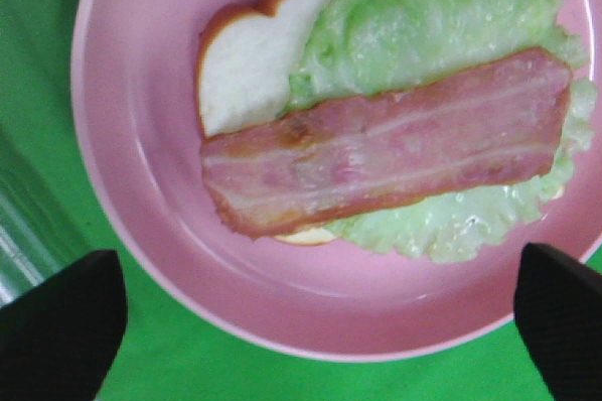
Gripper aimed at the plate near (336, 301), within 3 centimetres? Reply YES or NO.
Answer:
NO
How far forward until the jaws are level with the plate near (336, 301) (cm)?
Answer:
approximately 7.3 centimetres
